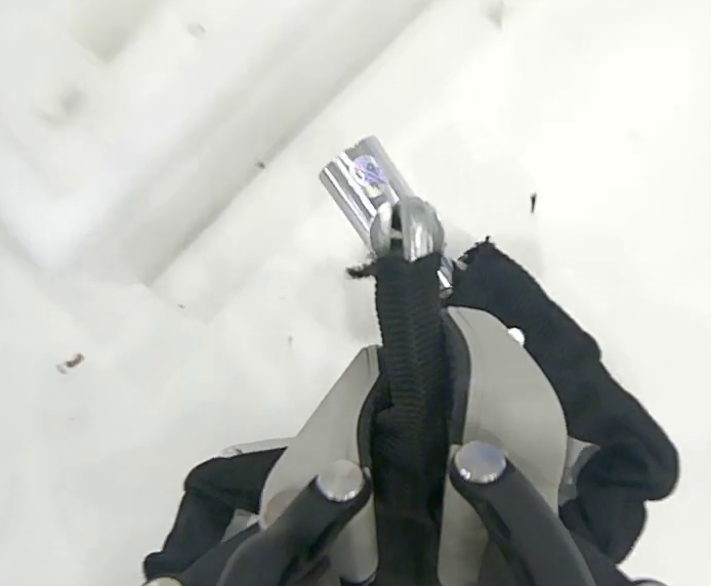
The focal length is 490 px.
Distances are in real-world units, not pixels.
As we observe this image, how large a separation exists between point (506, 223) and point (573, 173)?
3.0cm

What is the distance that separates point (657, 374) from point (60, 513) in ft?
0.800

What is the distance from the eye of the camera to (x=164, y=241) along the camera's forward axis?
7.60 inches

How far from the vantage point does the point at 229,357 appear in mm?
197

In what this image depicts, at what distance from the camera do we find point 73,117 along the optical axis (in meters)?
0.179

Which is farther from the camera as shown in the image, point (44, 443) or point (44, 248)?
point (44, 443)

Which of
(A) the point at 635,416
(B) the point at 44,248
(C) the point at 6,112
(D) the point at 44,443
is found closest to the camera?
(A) the point at 635,416

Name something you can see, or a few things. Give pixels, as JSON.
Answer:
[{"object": "held lock", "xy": [365, 186]}]

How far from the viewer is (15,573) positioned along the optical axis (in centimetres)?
21.5

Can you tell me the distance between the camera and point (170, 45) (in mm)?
172

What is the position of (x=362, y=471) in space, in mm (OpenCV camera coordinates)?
(1, 31, 84)

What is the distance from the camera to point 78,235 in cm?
16.3

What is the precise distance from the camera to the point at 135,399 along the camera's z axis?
0.675 feet

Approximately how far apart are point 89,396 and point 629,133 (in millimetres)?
231

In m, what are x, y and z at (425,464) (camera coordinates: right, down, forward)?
(0.013, 0.034, 0.094)

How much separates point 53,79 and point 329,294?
11.6 cm

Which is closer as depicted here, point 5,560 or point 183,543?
point 183,543

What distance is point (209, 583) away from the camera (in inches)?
3.02
